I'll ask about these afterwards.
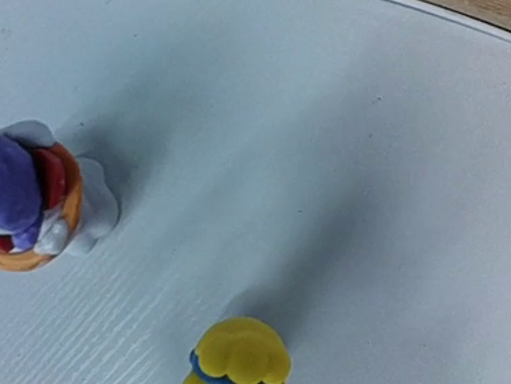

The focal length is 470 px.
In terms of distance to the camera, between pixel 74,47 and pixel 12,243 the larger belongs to pixel 74,47.
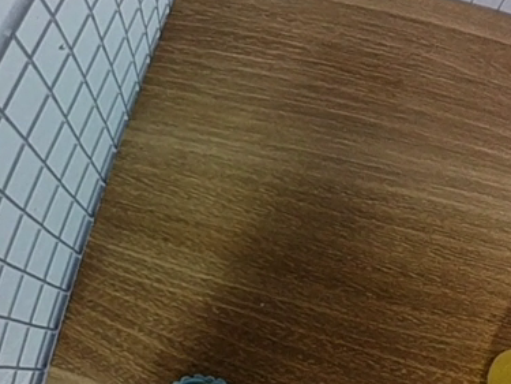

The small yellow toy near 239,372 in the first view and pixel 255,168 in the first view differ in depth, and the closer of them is the small yellow toy near 239,372 in the first view.
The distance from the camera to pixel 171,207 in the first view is 17.7 centimeters.
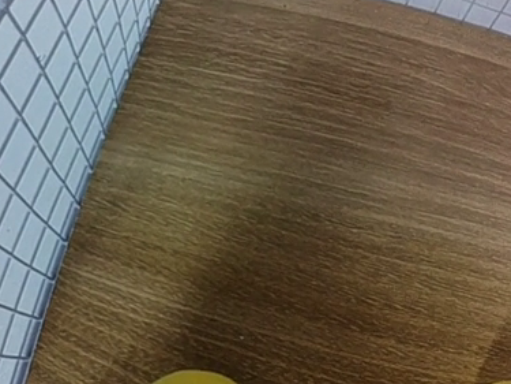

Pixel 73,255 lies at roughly 13.0 centimeters from the camera.
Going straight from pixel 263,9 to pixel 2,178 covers 12.0 centimeters.
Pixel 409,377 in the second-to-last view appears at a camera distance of 12.4 centimeters.
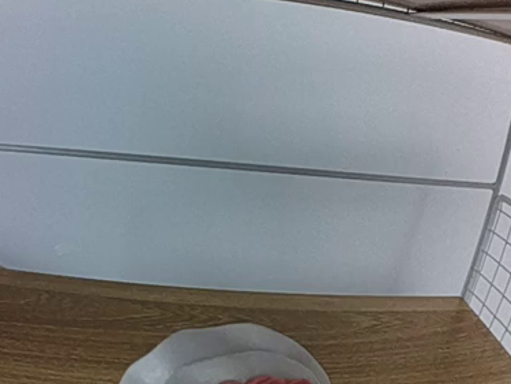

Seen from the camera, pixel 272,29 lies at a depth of 46.6 centimeters.
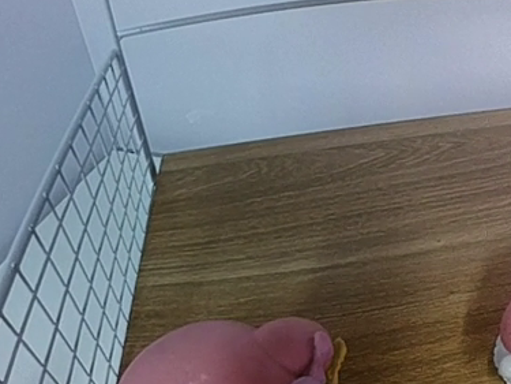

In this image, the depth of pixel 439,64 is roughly 48.4 centimeters.
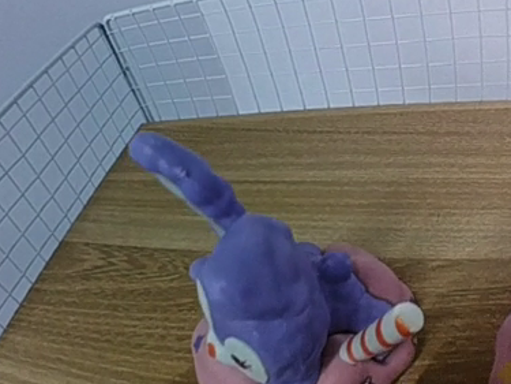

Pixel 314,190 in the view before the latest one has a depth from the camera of 20.5 centimeters.
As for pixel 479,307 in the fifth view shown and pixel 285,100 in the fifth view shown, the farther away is pixel 285,100 in the fifth view shown.
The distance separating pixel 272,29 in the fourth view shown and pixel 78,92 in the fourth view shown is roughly 26.4 centimeters.
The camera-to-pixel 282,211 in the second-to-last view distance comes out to 19.8 centimeters.
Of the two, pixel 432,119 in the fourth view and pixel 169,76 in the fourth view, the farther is pixel 169,76 in the fourth view.
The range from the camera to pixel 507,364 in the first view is 15.3 centimeters.
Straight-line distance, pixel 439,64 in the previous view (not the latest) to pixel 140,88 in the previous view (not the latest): 42.1 centimeters.
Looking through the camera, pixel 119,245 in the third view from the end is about 60.6 centimeters away.
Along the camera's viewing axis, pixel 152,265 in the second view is 13.5 centimeters out.
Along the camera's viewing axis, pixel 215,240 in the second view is 13.8 centimeters out.
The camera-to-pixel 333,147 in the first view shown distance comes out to 17.8 centimeters.
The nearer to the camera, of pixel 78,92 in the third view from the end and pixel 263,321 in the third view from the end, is pixel 263,321 in the third view from the end.
